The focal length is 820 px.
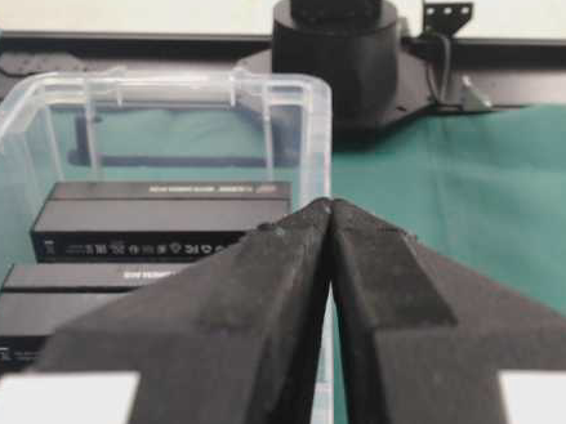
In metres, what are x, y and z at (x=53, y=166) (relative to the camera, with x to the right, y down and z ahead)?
(-0.145, -0.029, 0.525)

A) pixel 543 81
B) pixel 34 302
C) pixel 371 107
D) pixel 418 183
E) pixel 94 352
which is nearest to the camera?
pixel 94 352

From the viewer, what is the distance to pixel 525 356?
0.072 m

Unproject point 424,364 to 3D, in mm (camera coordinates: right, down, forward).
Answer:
(12, 13, 72)

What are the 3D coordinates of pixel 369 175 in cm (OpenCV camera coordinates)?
(7.4, -3.1, 70.4)

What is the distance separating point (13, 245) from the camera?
47.1 centimetres

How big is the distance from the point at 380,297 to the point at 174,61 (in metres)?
0.856

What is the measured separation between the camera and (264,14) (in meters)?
2.758

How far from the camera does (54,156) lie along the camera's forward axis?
1.722 feet

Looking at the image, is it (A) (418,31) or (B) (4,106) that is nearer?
(B) (4,106)

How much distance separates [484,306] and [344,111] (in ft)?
2.254

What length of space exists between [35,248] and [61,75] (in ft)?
0.381

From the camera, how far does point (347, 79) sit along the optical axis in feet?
2.461

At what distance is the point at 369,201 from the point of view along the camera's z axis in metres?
0.671

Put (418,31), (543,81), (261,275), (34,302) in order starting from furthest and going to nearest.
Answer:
(418,31) → (543,81) → (34,302) → (261,275)

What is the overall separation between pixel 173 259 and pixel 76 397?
0.394m

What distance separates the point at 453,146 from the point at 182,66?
1.075ft

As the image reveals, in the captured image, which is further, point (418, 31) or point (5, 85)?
point (418, 31)

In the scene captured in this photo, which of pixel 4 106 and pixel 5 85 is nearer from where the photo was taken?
pixel 4 106

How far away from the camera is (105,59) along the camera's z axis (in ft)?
3.032

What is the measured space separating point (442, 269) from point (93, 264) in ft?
1.171

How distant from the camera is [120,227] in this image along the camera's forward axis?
45.4 cm

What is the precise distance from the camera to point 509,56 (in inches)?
35.69
